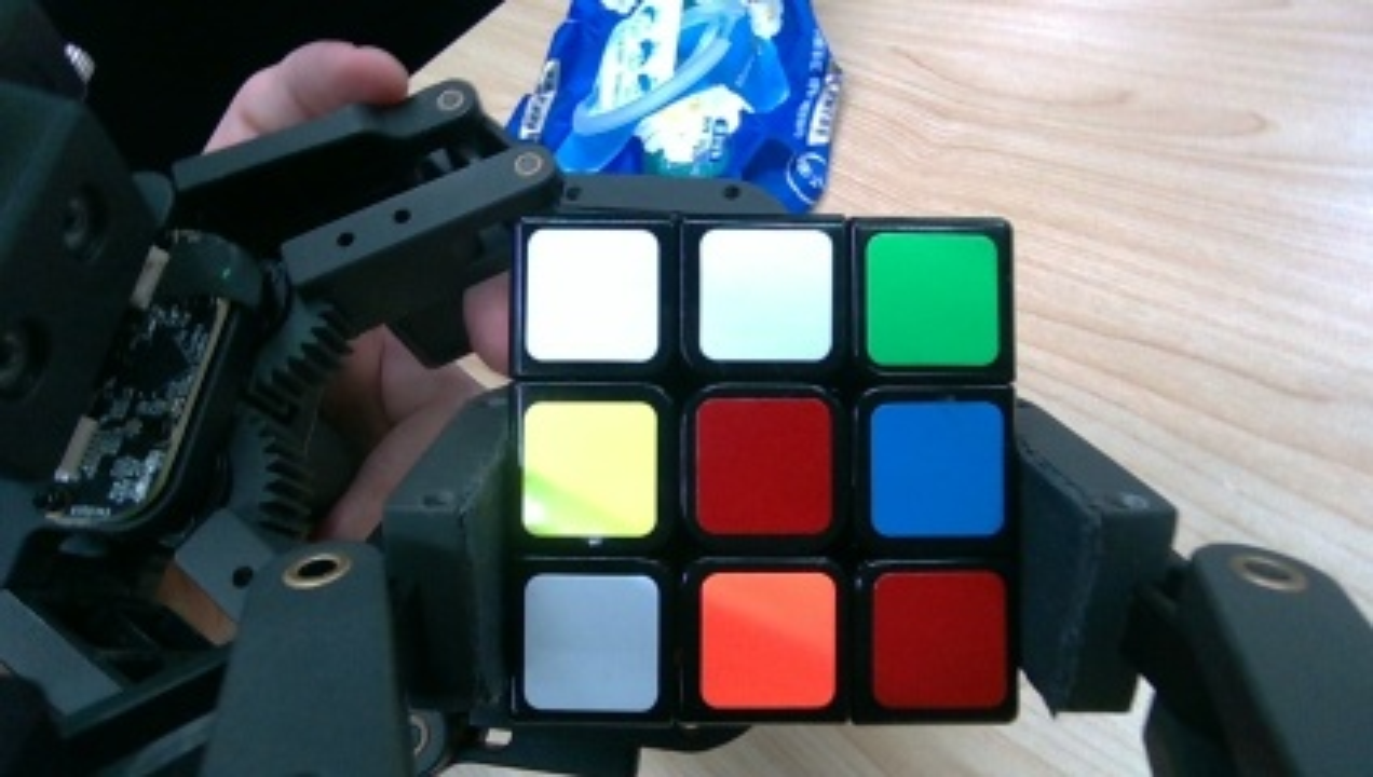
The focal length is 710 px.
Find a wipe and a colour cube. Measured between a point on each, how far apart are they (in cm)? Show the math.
Wipe: pixel (688, 85), depth: about 27.3 cm
Colour cube: pixel (759, 542), depth: about 8.0 cm
Gap in the image plane: about 13.6 cm
Depth gap = 27.3 - 8.0 = 19.3 cm
Straight-line distance = sqrt(gap in the image plane^2 + depth gap^2) = sqrt(13.6^2 + 19.3^2) = 23.6 cm
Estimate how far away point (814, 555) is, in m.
0.080
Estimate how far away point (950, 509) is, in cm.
8.0
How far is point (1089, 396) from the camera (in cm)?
19.5
